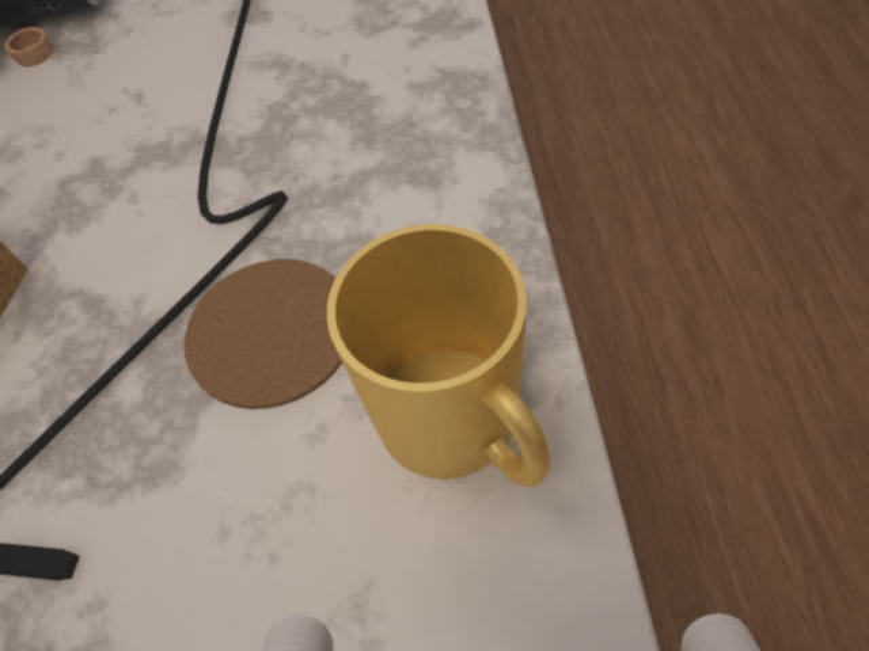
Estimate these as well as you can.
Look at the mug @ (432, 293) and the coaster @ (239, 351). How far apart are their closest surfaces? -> around 2.7 cm
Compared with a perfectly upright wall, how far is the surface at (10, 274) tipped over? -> around 0 degrees
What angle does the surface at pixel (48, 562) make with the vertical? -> around 90 degrees
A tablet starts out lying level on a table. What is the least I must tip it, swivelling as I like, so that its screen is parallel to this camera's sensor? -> around 32 degrees
